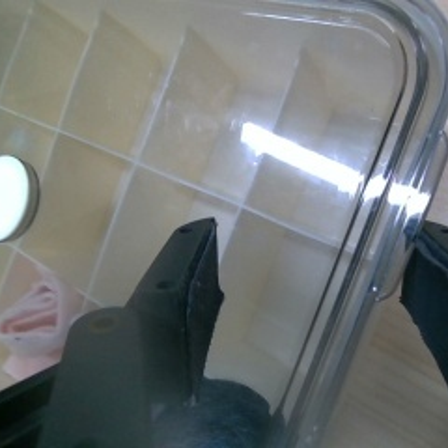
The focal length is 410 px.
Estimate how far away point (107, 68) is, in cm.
20.8
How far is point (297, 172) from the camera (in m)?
0.182
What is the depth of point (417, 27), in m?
0.103
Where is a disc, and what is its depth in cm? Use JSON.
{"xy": [4, 198], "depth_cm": 15.9}
